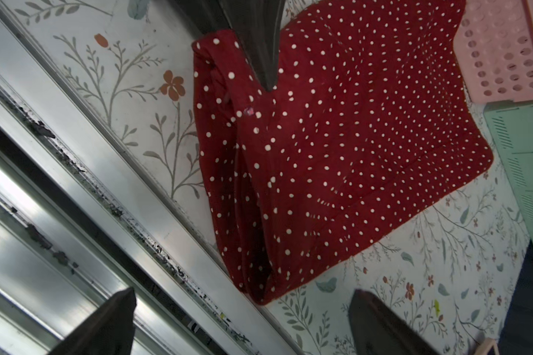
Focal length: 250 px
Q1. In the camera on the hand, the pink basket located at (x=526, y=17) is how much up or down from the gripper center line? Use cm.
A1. 10.1 cm up.

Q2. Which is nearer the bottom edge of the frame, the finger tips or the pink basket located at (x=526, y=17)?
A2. The finger tips.

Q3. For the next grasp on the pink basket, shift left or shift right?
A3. Right.

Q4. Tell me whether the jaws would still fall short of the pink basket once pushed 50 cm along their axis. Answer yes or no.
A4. No.

